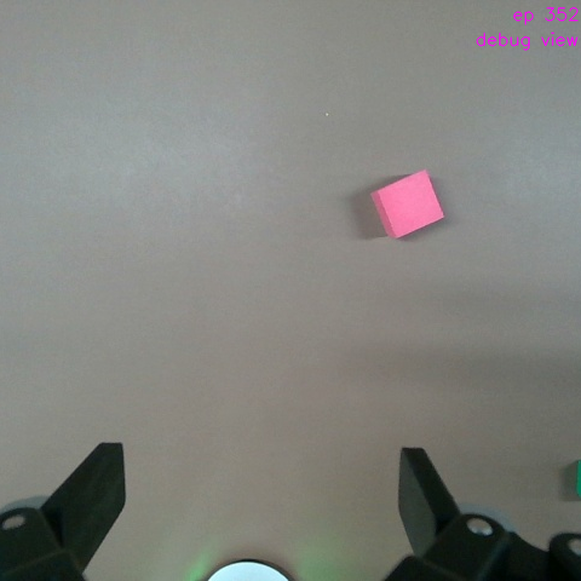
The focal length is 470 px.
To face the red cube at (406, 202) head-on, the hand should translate one hundred forty-one millimetres to the right and one hundred thirty-five millimetres up.
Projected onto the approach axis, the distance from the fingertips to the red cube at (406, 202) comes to three hundred eighty-four millimetres.
